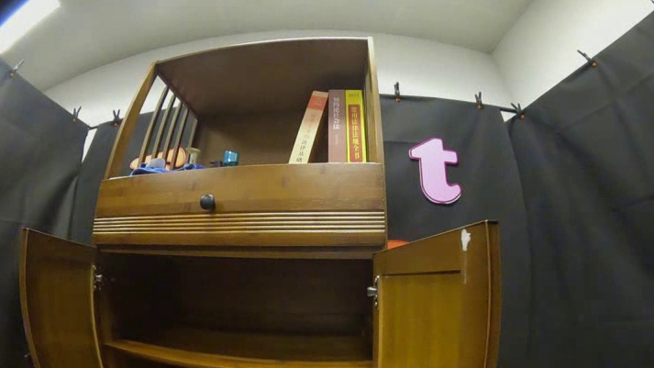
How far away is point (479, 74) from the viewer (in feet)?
7.14

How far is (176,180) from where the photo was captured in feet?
1.58

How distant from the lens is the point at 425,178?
40.94 inches

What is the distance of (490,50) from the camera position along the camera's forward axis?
2.37 metres

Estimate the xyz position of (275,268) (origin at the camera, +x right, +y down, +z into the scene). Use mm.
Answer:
(-157, 283, 839)

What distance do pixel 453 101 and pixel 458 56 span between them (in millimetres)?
1502

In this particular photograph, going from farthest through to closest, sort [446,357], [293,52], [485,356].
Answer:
[293,52], [446,357], [485,356]

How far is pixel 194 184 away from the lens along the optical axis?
47.9 cm

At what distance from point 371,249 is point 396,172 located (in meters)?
0.66

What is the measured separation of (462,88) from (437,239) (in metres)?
2.28

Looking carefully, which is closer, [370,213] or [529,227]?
[370,213]

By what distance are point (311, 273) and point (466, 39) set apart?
2.81m

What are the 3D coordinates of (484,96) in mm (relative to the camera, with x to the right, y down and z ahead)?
(791, -552, 1314)

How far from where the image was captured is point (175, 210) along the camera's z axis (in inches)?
18.04

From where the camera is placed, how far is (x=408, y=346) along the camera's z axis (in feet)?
0.88

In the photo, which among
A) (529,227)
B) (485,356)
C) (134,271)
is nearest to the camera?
(485,356)

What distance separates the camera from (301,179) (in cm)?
48.0

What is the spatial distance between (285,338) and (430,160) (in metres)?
0.86

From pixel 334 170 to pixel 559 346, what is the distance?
0.99 metres

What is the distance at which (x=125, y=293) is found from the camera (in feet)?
1.71

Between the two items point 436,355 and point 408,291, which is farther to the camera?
point 408,291

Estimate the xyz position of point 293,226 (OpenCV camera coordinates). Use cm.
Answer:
(-5.1, 7.2, 44.3)

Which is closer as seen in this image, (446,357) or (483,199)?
(446,357)
